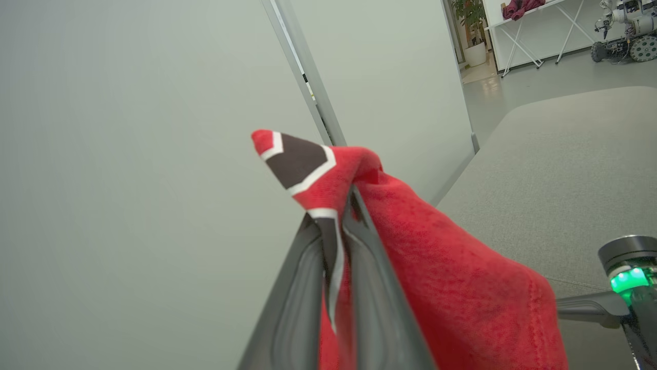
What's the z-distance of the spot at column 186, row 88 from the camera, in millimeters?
520 mm from the camera.
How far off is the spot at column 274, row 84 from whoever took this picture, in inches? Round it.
Estimated at 26 in.
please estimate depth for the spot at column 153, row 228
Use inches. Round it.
19 in, roughly.
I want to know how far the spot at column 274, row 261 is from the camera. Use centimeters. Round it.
Somewhere near 66 cm.
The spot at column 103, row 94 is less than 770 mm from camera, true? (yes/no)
Yes
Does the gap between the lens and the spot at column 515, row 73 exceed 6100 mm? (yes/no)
No
